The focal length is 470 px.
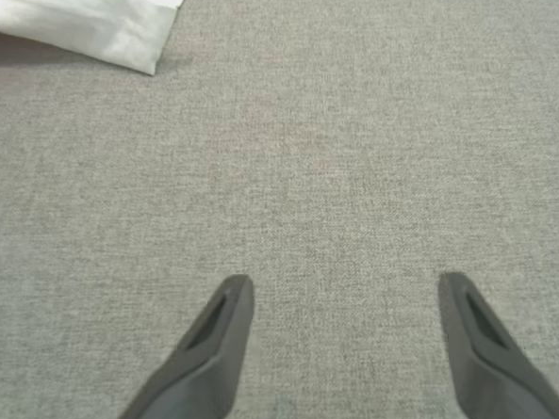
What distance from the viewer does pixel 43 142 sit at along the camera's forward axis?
203mm

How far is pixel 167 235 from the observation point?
6.74 inches

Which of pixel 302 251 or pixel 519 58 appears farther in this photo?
pixel 519 58

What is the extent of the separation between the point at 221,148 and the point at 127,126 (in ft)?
0.140

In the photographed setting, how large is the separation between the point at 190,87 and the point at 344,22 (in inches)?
3.53

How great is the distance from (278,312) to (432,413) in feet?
0.188

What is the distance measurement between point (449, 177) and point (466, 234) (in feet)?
0.087

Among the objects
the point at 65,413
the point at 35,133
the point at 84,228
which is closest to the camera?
the point at 65,413

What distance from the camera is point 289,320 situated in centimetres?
15.0

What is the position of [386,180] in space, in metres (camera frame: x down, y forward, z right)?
(-0.011, 0.179, 0.042)

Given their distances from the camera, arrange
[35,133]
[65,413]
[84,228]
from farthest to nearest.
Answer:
[35,133] > [84,228] > [65,413]

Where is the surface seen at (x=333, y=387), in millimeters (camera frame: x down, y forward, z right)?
(55, 138, 16)

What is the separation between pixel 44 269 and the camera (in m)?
0.168

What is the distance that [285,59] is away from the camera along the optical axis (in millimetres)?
228

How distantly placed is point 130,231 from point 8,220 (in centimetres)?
4.7

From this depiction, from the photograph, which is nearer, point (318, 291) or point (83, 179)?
point (318, 291)

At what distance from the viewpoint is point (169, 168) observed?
18.9cm

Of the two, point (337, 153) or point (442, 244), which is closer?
point (442, 244)

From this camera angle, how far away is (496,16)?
0.246 metres

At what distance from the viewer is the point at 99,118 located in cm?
21.0

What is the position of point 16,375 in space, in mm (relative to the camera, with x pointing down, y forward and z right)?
(52, 149, -82)

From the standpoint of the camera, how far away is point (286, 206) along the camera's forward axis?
0.175 metres
